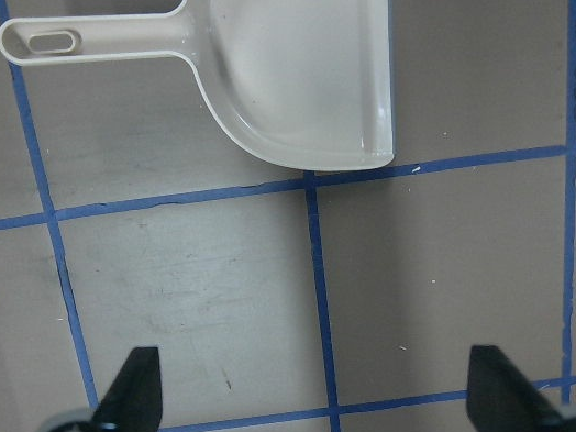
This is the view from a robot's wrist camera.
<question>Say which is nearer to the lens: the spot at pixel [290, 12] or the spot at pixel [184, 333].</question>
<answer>the spot at pixel [290, 12]</answer>
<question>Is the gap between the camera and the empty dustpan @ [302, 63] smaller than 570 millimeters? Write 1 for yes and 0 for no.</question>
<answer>1</answer>
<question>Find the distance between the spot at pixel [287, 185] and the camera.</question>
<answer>around 470 millimeters</answer>
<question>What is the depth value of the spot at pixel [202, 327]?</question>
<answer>around 499 millimeters</answer>
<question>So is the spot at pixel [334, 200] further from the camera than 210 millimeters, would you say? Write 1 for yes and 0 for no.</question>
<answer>1</answer>
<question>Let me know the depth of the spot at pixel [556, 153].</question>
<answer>around 474 millimeters</answer>
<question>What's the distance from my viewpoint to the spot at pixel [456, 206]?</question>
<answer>around 481 millimeters</answer>
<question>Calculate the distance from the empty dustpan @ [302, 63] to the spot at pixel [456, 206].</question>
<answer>around 192 millimeters</answer>
